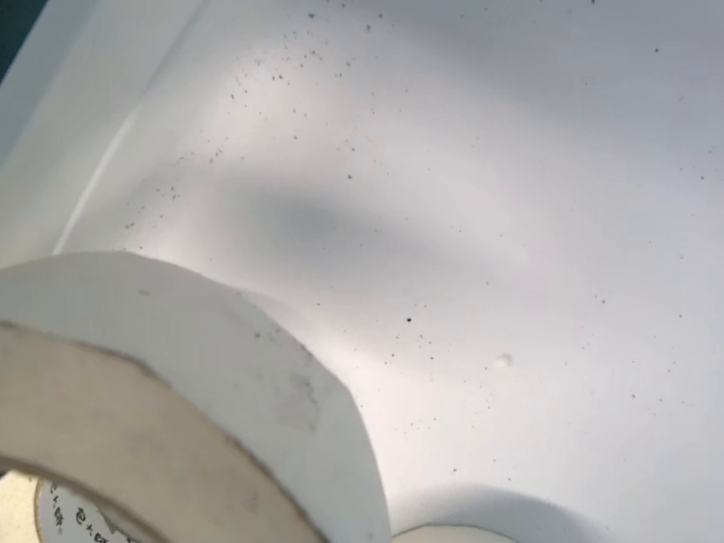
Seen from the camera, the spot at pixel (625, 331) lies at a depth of 22.8 centimeters.
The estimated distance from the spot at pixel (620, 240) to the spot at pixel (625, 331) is 3.3 centimeters.
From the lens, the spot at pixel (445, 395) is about 22.9 centimeters away.
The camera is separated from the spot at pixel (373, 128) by 21.3 centimeters.
